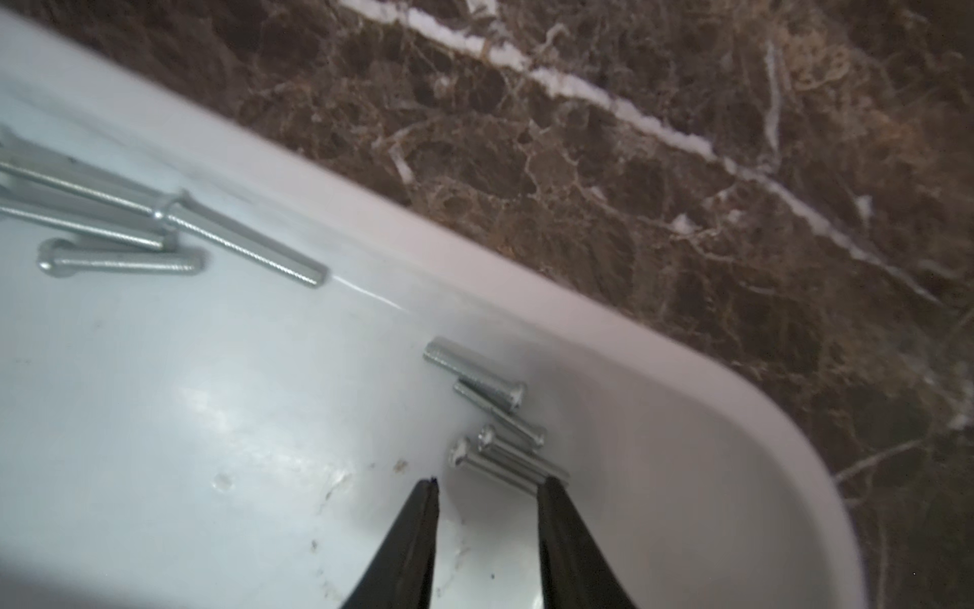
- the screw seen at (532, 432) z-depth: 11 cm
